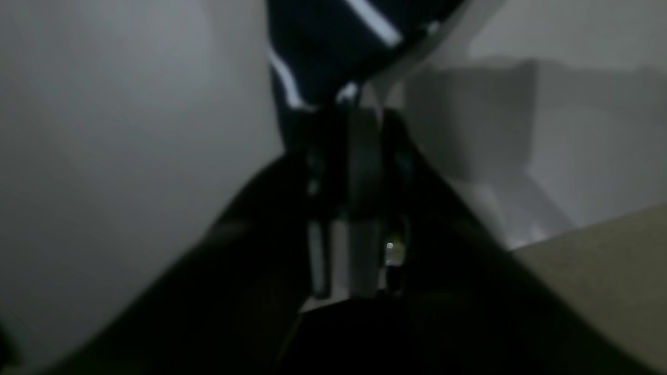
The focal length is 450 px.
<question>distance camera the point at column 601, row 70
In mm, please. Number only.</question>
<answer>118</answer>
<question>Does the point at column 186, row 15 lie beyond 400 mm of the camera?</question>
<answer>no</answer>
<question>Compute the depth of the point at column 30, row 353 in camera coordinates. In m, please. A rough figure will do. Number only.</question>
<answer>0.42</answer>
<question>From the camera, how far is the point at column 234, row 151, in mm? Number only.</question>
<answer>188</answer>
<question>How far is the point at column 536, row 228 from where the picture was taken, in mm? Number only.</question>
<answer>155</answer>
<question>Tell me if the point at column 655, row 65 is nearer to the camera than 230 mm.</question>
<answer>yes</answer>
